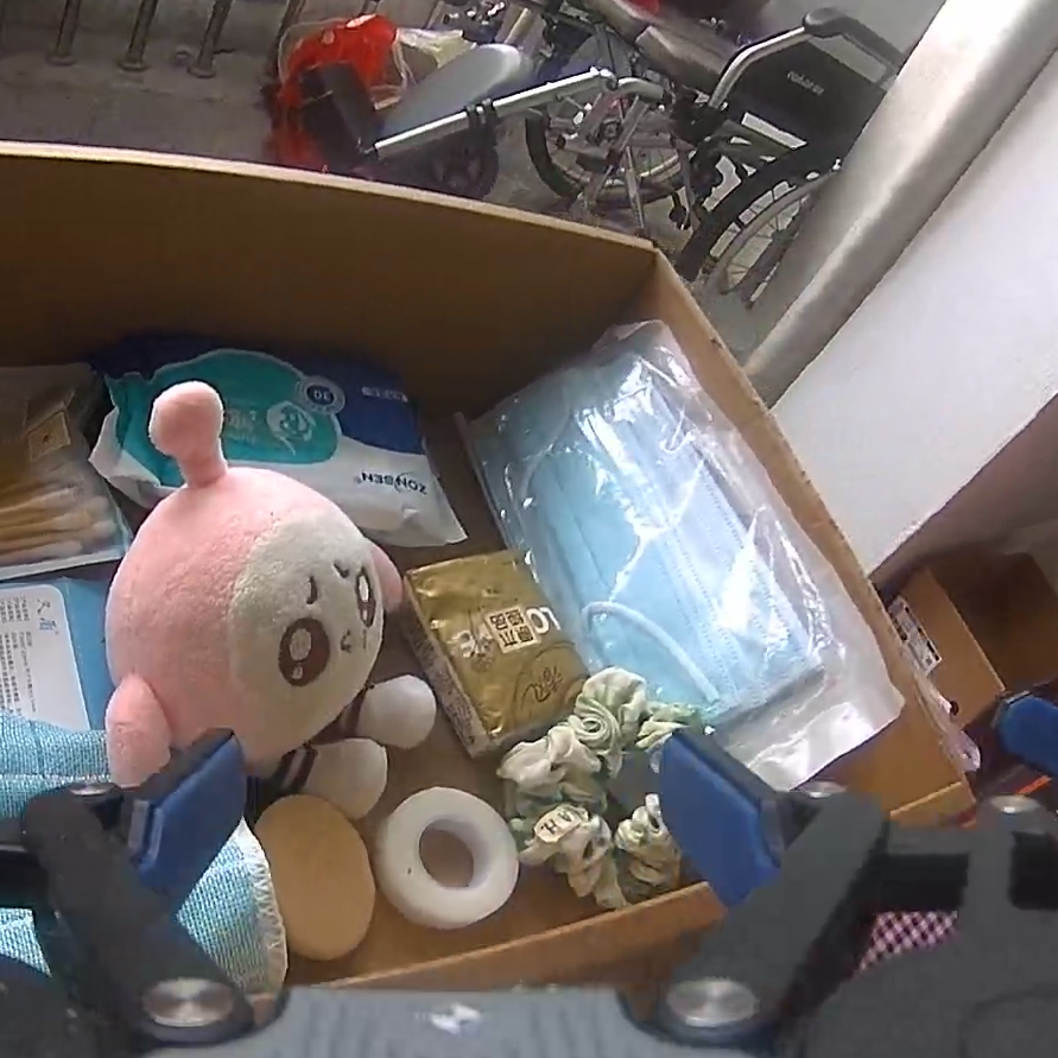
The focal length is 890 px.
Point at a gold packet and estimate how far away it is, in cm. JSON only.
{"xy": [499, 650], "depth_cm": 33.0}
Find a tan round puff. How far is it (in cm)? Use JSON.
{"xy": [317, 875], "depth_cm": 26.4}
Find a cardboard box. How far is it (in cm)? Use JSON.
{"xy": [232, 264], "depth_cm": 33.4}
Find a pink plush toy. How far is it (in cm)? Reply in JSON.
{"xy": [255, 608], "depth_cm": 24.6}
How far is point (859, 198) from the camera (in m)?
1.033
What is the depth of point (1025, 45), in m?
0.754
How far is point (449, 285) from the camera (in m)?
0.386
